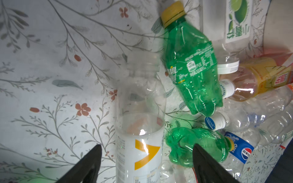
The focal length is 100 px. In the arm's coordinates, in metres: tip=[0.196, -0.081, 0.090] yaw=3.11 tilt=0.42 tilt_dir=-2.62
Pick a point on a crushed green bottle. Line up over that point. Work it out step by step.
Crushed green bottle: pixel (182, 142)
Where the gripper would land: (138, 135)
Gap right in the image ≈ 0.078 m
Gap up in the image ≈ -0.045 m
Image right, in the arm's axes = (cos(yaw), sin(yaw)) = (cos(3.11), sin(3.11)) = (-1.000, 0.032)
Image up, in the arm's axes = (-sin(yaw), cos(yaw)) = (-0.032, -1.000)
Move = gap right · image right + gap up · image up = 0.078 · (-1.000, 0.032) + (-0.045) · (-0.032, -1.000) = (-0.077, 0.047) m
Target = tip + move = (0.196, -0.081) + (-0.077, 0.047) = (0.119, -0.034) m
Length of the move = √((-0.077)² + 0.047²) = 0.090 m
Lined up already (within 0.02 m)? 0.090 ≥ 0.02, so no
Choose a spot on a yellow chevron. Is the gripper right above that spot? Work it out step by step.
Yellow chevron: pixel (153, 151)
Where the gripper would land: (138, 135)
Gap right in the image ≈ 0.017 m
Gap up in the image ≈ -0.022 m
Image right, in the arm's axes = (cos(yaw), sin(yaw)) = (cos(3.11), sin(3.11)) = (-1.000, 0.032)
Image up, in the arm's axes = (-sin(yaw), cos(yaw)) = (-0.032, -1.000)
Move = gap right · image right + gap up · image up = 0.017 · (-1.000, 0.032) + (-0.022) · (-0.032, -1.000) = (-0.016, 0.023) m
Target = tip + move = (0.196, -0.081) + (-0.016, 0.023) = (0.180, -0.058) m
Length of the move = √((-0.016)² + 0.023²) = 0.028 m
Lined up (within 0.02 m)? 0.028 ≥ 0.02, so no
